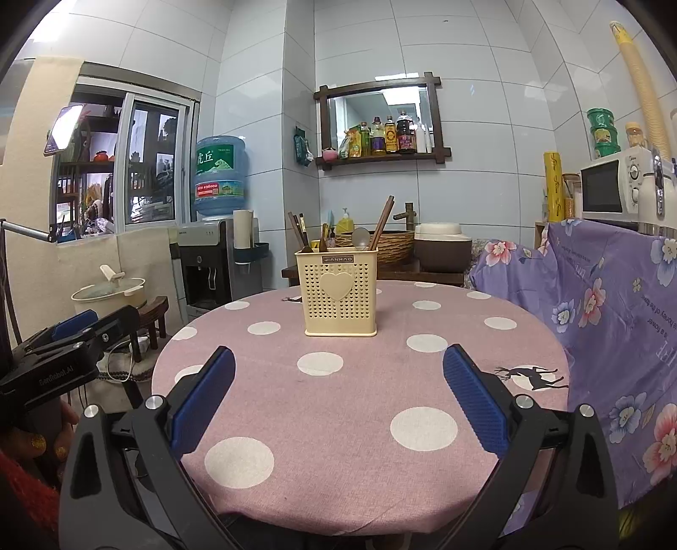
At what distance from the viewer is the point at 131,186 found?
36.03 inches

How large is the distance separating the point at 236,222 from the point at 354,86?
1078mm

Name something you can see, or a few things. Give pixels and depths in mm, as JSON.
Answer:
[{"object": "spoon", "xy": [361, 237], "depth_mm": 484}]

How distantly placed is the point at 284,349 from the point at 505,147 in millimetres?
1476

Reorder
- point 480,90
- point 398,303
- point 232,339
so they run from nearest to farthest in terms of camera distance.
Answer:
point 232,339
point 398,303
point 480,90

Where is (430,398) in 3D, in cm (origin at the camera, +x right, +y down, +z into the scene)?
(10.9, 14.9, 27.0)

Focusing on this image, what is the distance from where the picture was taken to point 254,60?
42.18 inches

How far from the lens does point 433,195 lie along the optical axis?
131.4cm

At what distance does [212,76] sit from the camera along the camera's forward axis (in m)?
1.130

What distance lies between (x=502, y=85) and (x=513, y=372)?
1599mm

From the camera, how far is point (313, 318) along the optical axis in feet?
1.532

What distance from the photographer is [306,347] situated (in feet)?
1.402

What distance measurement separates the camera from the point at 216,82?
1176 mm

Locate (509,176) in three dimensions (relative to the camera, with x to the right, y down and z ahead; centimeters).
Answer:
(93.3, -53.2, 113.4)

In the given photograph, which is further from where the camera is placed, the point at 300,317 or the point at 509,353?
the point at 300,317

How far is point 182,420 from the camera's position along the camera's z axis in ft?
0.201

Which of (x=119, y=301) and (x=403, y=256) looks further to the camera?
(x=403, y=256)

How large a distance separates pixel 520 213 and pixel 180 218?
1.830 metres
